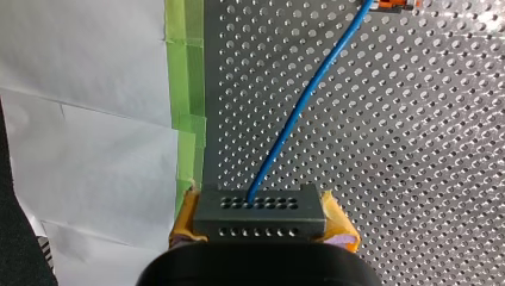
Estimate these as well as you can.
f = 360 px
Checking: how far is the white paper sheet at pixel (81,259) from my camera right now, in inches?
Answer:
27.0 inches.
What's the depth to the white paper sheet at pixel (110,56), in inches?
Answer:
19.3 inches.
